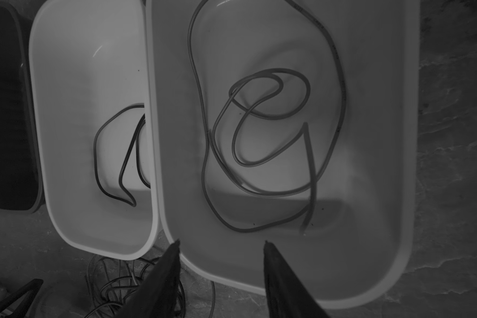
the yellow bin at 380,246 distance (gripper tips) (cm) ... 10.0
